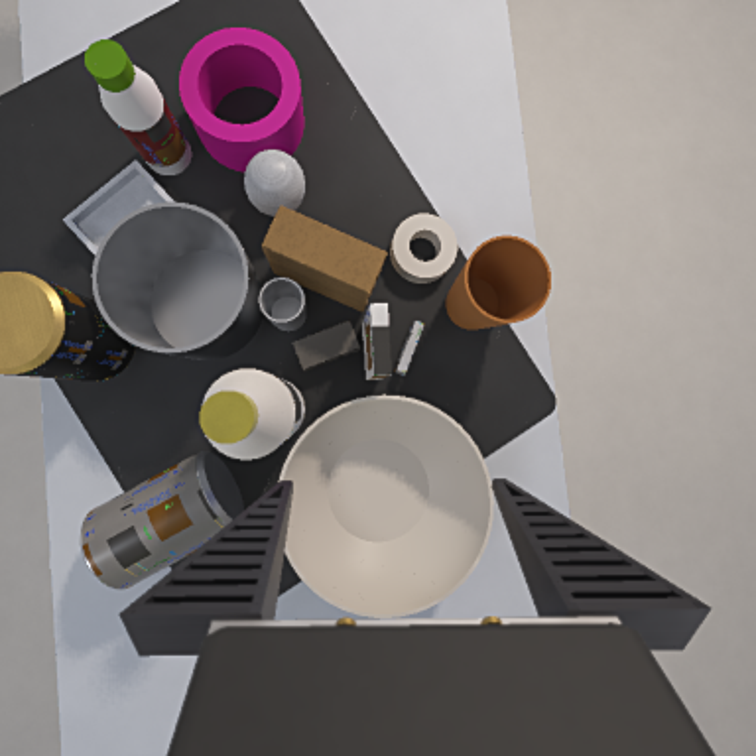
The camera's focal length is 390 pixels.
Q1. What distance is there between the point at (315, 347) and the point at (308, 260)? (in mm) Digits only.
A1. 82

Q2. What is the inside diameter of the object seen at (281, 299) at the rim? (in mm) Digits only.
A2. 36

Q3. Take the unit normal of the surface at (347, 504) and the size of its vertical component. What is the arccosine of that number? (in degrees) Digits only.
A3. 0

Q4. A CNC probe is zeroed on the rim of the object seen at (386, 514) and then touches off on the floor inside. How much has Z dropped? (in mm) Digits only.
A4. 54

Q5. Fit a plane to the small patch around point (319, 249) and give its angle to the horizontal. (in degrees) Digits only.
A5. 0

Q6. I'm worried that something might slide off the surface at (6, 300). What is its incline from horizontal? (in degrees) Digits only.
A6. 0

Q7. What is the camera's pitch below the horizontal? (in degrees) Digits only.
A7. 83

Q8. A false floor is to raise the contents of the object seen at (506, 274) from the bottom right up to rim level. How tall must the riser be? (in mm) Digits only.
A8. 79

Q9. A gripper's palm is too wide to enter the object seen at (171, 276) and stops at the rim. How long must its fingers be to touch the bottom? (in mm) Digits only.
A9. 82

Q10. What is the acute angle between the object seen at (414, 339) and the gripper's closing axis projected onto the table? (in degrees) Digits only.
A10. 68

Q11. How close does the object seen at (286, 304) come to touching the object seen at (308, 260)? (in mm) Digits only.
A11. 12

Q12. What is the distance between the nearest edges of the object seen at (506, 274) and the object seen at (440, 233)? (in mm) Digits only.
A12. 13

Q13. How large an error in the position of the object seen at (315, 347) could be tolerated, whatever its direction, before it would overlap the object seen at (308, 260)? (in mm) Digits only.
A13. 17

